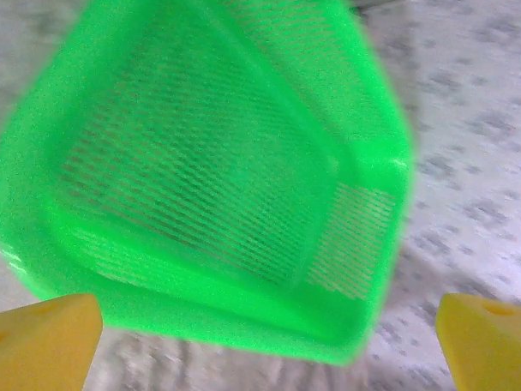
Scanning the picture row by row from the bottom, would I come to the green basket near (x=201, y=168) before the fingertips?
no
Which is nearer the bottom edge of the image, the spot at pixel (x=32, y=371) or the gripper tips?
the spot at pixel (x=32, y=371)
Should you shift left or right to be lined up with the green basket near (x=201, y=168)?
left
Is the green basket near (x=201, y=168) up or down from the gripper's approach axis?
down
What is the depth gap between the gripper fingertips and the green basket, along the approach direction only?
about 0.202 m
